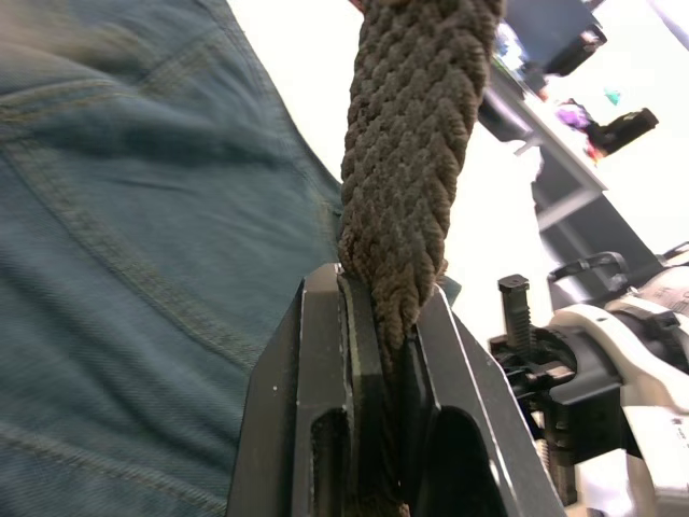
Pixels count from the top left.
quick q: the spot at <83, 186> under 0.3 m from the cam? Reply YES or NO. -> YES
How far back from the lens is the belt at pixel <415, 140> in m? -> Maybe 0.068 m.
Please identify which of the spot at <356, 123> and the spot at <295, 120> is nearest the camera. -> I'd say the spot at <356, 123>.
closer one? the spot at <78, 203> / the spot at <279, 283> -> That's the spot at <78, 203>.
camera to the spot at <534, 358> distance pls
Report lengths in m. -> Estimated at 0.205 m.
